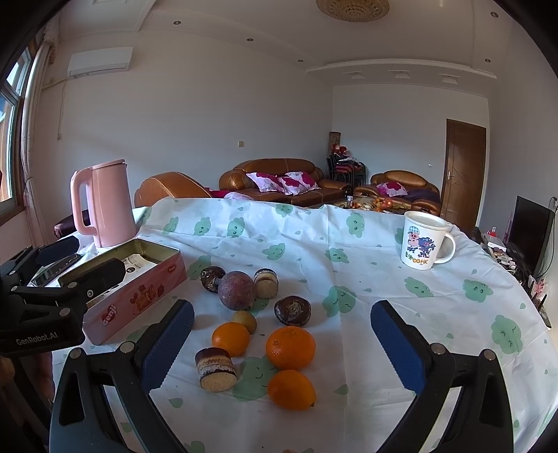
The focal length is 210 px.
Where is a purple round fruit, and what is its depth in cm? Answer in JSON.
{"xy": [236, 290], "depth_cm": 24.1}
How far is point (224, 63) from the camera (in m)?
2.21
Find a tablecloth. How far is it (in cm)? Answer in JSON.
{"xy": [383, 278], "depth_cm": 33.1}
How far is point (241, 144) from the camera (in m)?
2.92
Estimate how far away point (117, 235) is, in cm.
43.4
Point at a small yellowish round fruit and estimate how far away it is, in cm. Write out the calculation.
Location: (244, 320)
Opposite edges: (234, 312), (256, 328)
Size in pixels = sqrt((256 - 234)**2 + (328 - 312)**2) = 27 px
Actual size ~ 3.0 cm
Distance from the camera = focal length * actual size / size in pixels = 210 * 3.0 / 27 = 23.3 cm
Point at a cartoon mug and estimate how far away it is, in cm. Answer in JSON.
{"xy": [426, 240], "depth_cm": 32.9}
